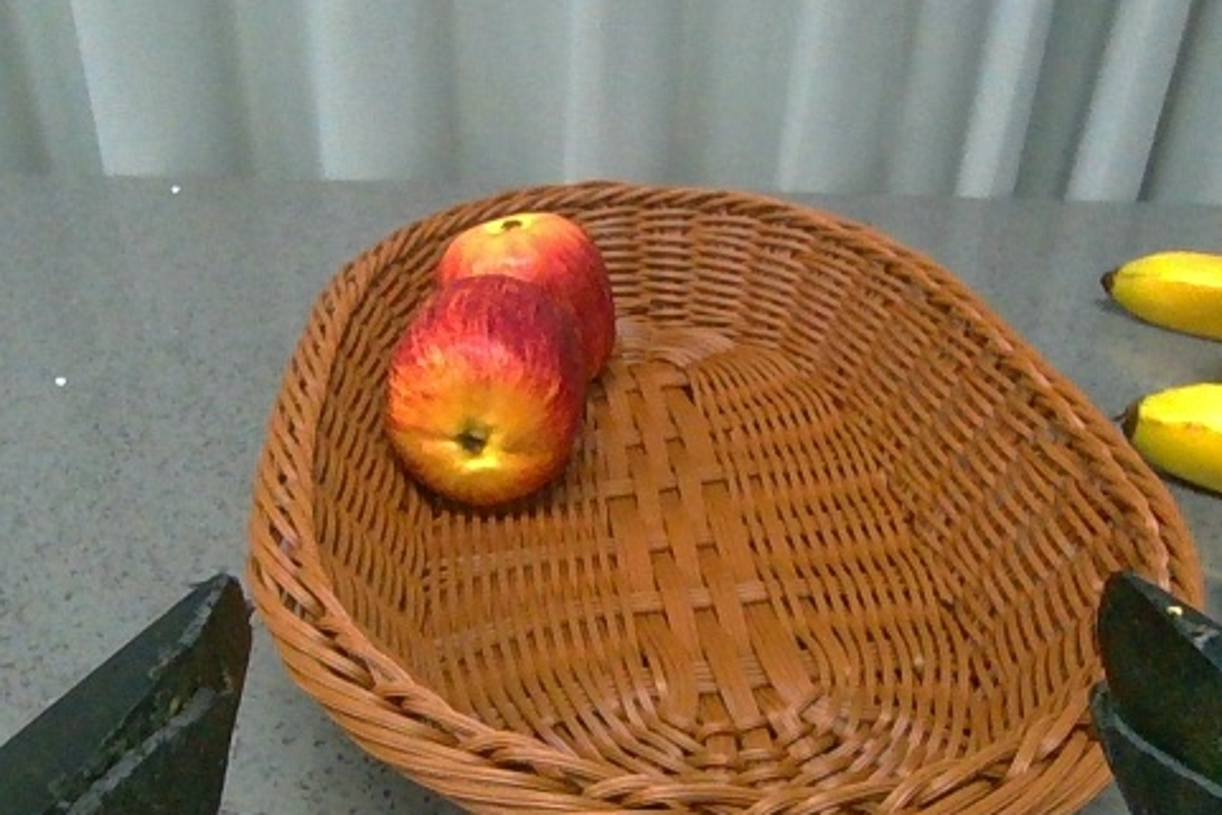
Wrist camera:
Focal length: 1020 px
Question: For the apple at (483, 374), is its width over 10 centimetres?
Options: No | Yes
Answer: No

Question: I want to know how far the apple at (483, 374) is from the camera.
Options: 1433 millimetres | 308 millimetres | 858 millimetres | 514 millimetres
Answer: 308 millimetres

